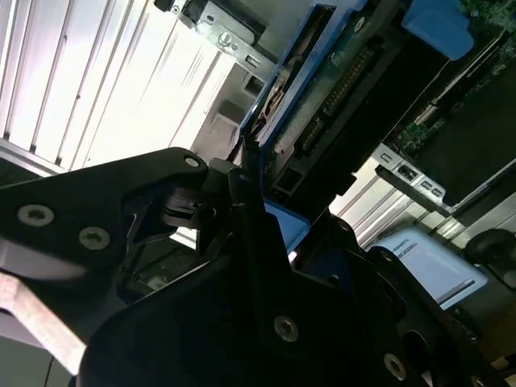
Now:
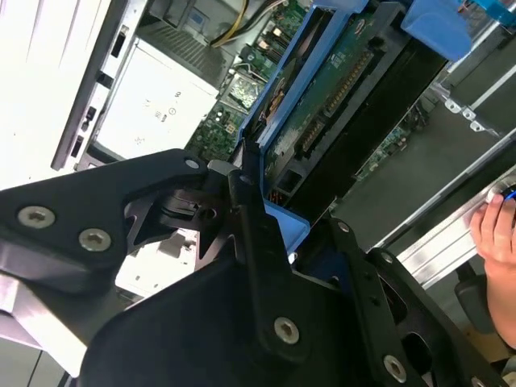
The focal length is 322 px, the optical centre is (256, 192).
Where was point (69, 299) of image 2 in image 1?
on the gripper
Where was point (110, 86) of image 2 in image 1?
out of view
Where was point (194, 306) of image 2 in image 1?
on the gripper
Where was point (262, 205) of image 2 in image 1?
on the gripper
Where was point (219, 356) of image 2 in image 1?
on the gripper
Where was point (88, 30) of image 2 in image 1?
out of view
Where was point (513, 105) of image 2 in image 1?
out of view
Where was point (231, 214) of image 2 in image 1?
on the gripper
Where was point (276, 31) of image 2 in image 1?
out of view
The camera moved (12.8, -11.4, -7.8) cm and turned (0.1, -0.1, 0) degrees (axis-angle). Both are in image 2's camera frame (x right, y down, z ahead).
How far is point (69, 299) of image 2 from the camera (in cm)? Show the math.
Match in image 1: it moves with the camera, so can't triangulate
Depth by eye ~ 6.3 cm
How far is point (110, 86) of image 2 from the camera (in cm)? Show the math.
Match in image 1: out of view, so can't triangulate
Depth by eye ~ 27.2 cm
